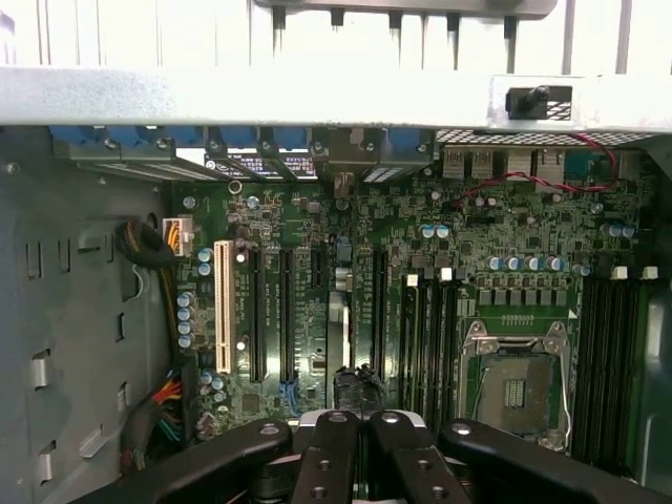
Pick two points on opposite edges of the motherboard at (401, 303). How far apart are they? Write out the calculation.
Actual size: about 30.8 cm
Edges: (177, 301), (636, 307)
Apparent size = sqrt((636 - 177)^2 + (307 - 301)^2) = 459 px
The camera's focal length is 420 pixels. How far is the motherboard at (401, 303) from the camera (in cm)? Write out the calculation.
Depth = focal length * actual size / apparent size = 420 * 30.8 / 459 = 28.2 cm
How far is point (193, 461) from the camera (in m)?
0.086
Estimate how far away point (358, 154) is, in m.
0.162
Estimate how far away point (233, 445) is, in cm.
9.2
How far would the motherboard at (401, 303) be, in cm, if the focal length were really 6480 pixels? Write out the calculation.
Depth = focal length * actual size / apparent size = 6480 * 30.8 / 459 = 434.8 cm
